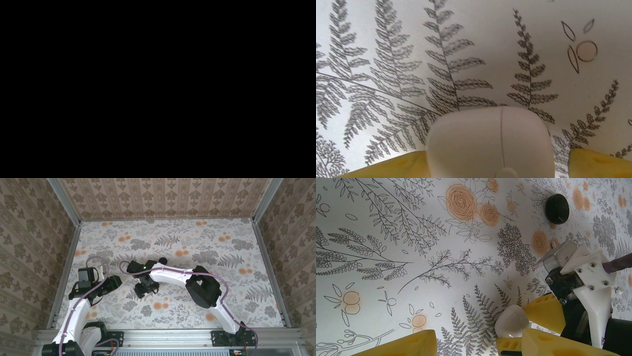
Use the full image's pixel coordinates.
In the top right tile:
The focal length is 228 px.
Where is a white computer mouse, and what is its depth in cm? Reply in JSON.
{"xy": [492, 146], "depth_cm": 7.2}
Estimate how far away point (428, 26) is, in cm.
8.1
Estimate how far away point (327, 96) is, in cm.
9.6
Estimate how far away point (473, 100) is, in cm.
8.9
